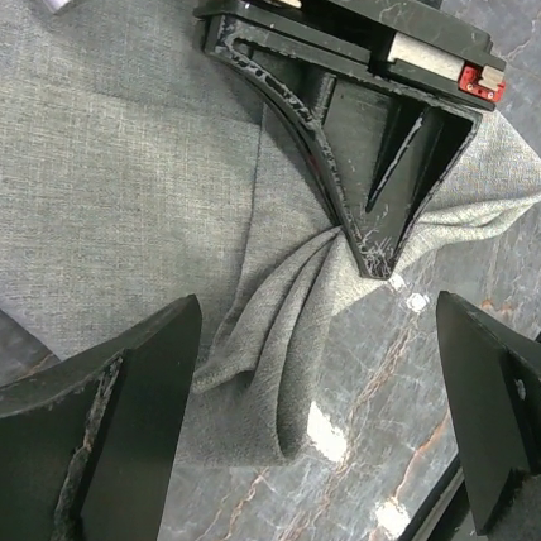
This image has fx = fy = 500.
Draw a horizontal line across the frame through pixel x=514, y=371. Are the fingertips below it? no
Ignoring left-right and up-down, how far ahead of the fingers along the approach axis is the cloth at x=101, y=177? 5.6 cm
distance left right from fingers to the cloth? left 8.1 cm
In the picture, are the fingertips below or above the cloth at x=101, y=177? below
